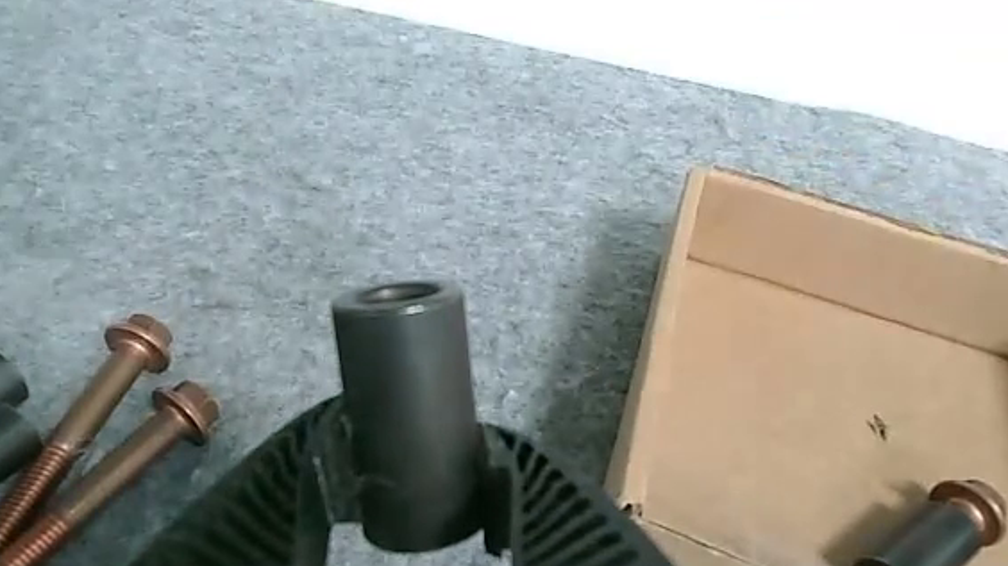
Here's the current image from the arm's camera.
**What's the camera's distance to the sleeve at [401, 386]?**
The camera is 10.3 centimetres from the sleeve at [401, 386].

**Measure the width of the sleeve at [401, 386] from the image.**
Somewhere near 1.7 centimetres.

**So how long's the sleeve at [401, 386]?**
It measures roughly 3.7 centimetres.

